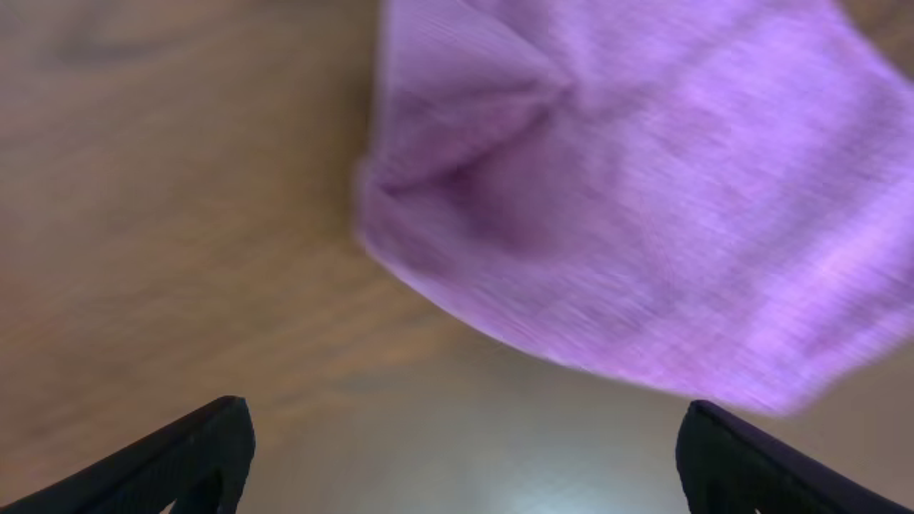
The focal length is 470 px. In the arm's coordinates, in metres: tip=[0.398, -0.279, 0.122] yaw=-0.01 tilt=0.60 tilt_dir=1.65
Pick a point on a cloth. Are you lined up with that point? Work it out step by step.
Cloth: at (636, 193)
Going straight down, the gripper lands at: (474, 365)
Error right in the picture ~ 0.076 m
Error up in the picture ~ 0.081 m
Picture right, in the arm's axes = (cos(yaw), sin(yaw)) = (cos(-0.01), sin(-0.01)) = (1.000, -0.010)
Picture up, in the arm's axes = (-sin(yaw), cos(yaw)) = (0.010, 1.000)
Move = error right * picture right + error up * picture up = 0.076 * (1.000, -0.010) + 0.081 * (0.010, 1.000) = (0.077, 0.080) m
Target = tip + move = (0.398, -0.279) + (0.077, 0.080) = (0.475, -0.199) m
Distance to move = sqrt(0.077**2 + 0.080**2) = 0.111 m
Lined up (within 0.02 m)? 0.111 >= 0.02, so no
